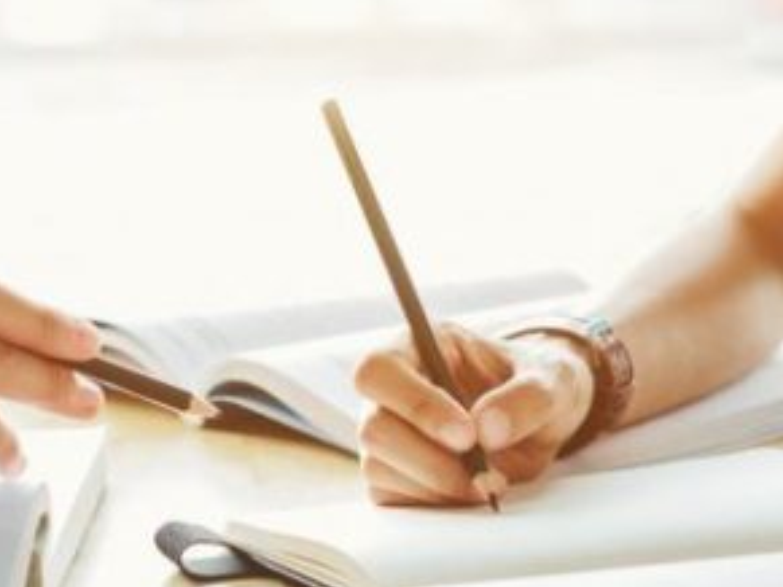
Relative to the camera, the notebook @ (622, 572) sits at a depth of ninety-seven centimetres.
